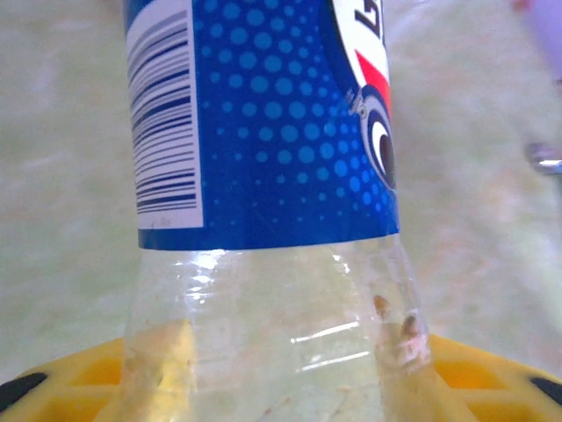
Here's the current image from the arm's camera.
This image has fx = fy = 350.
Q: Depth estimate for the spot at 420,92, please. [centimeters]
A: about 38.3 cm
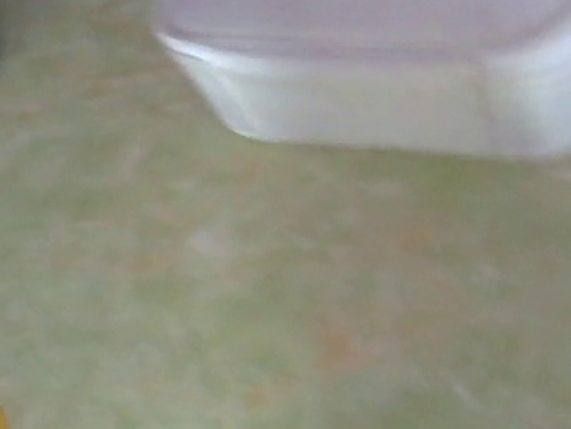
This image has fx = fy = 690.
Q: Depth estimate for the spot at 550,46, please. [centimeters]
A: about 30.2 cm
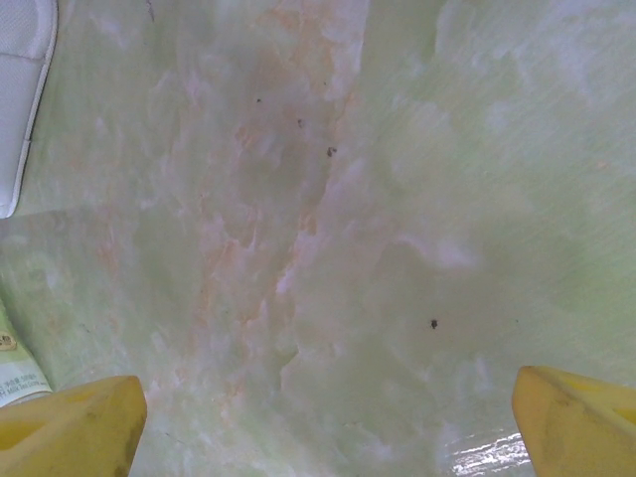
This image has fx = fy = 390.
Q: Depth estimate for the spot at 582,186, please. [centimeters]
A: about 10.1 cm
